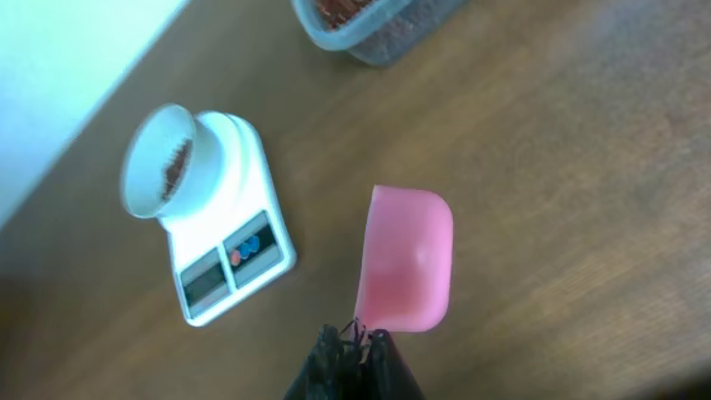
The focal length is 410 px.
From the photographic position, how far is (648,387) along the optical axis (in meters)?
0.224

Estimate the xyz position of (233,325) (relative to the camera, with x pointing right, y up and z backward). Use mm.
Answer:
(-124, -128, -419)

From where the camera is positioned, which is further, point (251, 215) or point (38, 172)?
point (38, 172)

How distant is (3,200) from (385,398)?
1085 mm

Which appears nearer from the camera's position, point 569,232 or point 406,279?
point 406,279

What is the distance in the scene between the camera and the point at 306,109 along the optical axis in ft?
1.436

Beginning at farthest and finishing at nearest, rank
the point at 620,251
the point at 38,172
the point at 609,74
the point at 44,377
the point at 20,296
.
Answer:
1. the point at 38,172
2. the point at 20,296
3. the point at 44,377
4. the point at 609,74
5. the point at 620,251

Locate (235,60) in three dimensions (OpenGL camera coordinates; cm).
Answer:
(-15.7, 18.4, -54.1)

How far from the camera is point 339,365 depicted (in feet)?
0.243

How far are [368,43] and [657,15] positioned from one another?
0.205m

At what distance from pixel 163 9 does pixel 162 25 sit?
29mm

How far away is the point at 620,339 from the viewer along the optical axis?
0.774 feet

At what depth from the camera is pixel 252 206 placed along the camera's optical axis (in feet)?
1.355

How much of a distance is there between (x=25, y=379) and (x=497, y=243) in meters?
0.760

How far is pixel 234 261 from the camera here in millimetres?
414

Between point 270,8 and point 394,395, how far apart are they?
551 mm

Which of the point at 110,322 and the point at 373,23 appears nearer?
the point at 373,23

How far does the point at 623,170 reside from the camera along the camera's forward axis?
0.257 meters

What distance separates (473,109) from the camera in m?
0.326

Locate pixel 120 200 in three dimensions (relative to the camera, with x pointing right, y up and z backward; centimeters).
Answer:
(-35.5, -0.1, -62.3)

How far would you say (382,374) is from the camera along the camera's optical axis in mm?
70

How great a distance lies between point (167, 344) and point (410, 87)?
39.0cm

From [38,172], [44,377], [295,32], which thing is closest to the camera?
[295,32]
